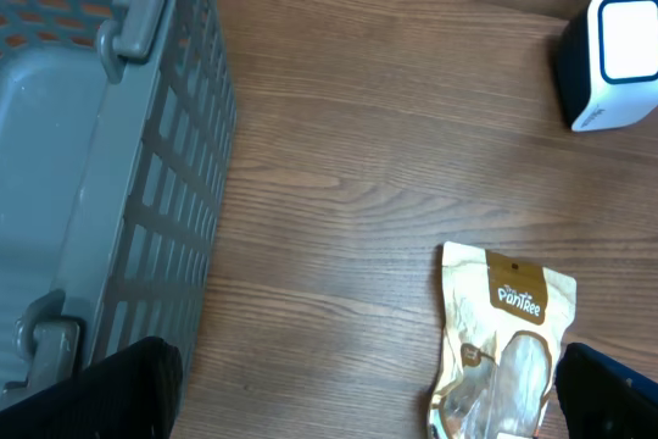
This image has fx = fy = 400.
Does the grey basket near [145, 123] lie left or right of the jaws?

Left.

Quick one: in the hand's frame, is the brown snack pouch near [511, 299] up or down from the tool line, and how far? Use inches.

6.2 inches down.

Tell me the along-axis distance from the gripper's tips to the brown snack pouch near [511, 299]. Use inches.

9.1 inches.

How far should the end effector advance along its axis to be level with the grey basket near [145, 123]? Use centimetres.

9.2 centimetres.

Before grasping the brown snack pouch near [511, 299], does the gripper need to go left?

No.

